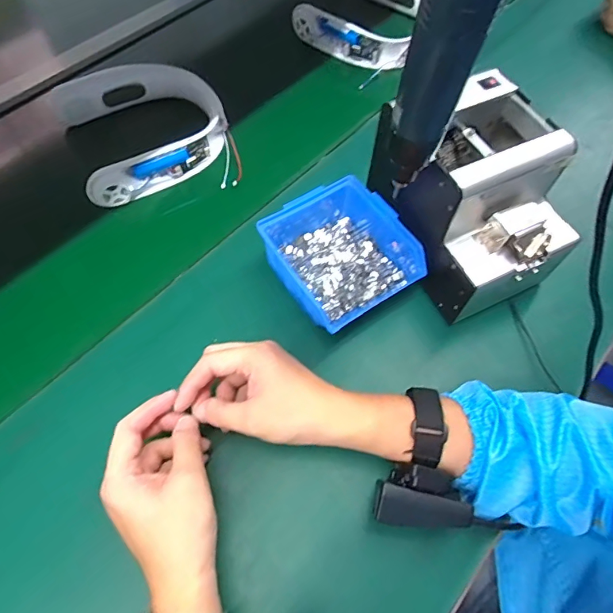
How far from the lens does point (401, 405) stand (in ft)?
1.150

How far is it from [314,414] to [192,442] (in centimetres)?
9.5

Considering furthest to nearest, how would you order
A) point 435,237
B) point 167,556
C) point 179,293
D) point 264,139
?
point 264,139
point 179,293
point 435,237
point 167,556

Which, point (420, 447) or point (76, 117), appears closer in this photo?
point (420, 447)

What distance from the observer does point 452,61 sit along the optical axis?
0.210m

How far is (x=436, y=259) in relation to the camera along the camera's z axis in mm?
424

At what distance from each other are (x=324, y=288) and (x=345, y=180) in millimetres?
118

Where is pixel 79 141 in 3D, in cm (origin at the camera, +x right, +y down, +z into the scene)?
(-32.9, -23.9, 63.9)

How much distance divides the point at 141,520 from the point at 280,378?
0.135m

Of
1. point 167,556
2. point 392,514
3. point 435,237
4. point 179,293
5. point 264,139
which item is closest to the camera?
point 167,556

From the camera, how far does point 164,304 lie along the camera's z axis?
487mm

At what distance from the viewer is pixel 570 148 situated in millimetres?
381

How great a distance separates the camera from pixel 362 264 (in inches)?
18.47

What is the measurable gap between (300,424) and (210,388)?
0.297 feet

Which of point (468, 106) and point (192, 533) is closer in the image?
point (192, 533)

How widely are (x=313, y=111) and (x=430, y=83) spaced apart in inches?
14.00

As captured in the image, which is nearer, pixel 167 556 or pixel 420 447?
pixel 167 556

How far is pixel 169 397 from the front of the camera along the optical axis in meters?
0.354

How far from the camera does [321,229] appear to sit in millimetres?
494

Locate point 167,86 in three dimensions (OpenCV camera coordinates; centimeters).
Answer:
(-19.2, -30.5, 61.0)

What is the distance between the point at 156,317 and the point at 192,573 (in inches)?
10.46

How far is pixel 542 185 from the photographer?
445mm

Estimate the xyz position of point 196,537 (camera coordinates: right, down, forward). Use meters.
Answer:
(-0.075, 0.157, 0.300)
